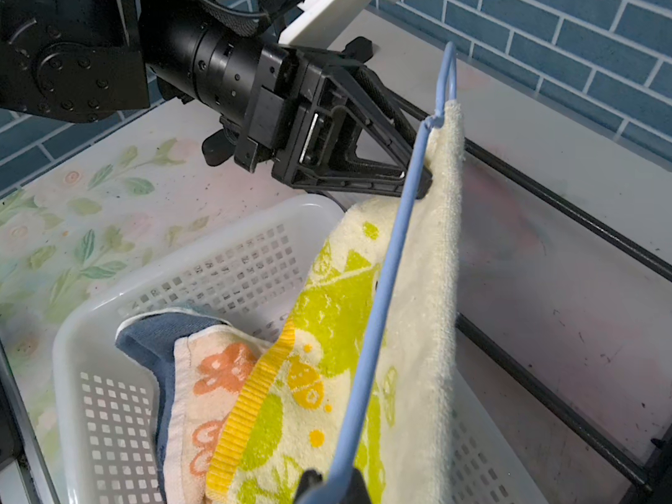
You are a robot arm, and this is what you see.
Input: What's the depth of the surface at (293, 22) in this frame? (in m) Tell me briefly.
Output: Roughly 0.240 m from the viewpoint.
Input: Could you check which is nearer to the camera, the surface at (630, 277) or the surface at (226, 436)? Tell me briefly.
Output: the surface at (226, 436)
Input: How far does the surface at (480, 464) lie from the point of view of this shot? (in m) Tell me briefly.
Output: Approximately 0.290 m.
